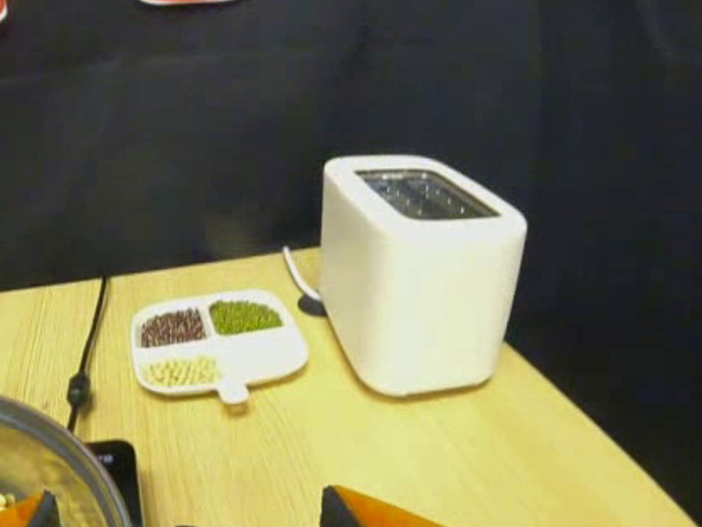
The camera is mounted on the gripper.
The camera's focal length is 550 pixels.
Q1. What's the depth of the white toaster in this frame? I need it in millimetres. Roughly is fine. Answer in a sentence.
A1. It's roughly 371 millimetres from the lens.

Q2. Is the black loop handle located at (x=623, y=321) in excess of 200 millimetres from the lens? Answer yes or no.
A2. I don't see a black loop handle.

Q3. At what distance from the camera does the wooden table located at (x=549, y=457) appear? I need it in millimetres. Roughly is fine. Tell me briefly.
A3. 373 millimetres from the camera.

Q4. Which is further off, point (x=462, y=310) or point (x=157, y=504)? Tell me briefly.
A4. Probably point (x=462, y=310).

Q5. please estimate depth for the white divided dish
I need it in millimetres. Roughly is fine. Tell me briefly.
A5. Depth: 494 millimetres.

